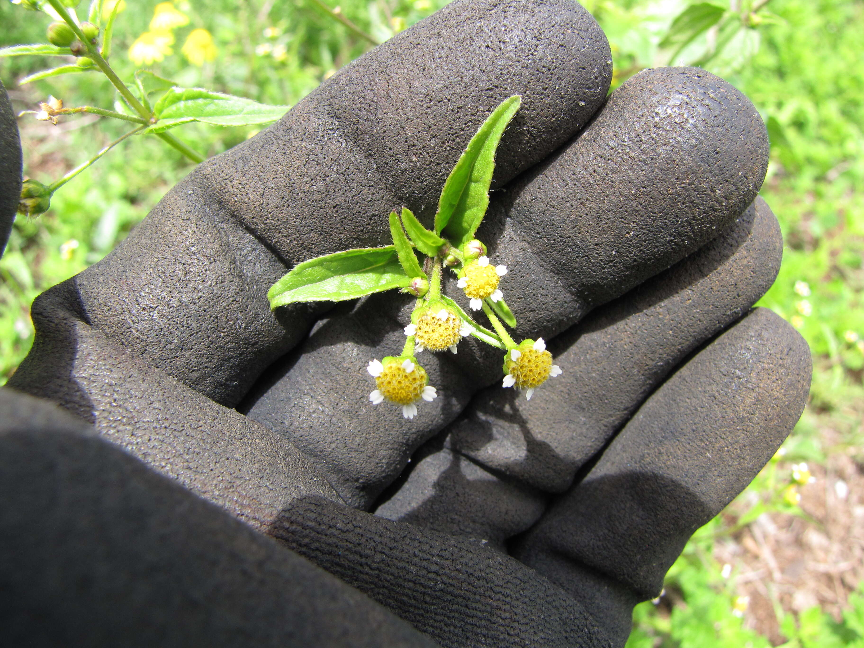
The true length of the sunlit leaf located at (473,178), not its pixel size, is 1.9 cm.
